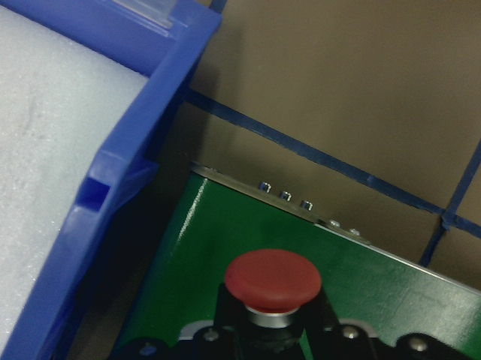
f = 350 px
Give the end-effector-frame move to the red button at column 274, row 280, all three parts. I need it in centimetres.
Right by 0.1 centimetres, up by 1.8 centimetres, back by 1.5 centimetres
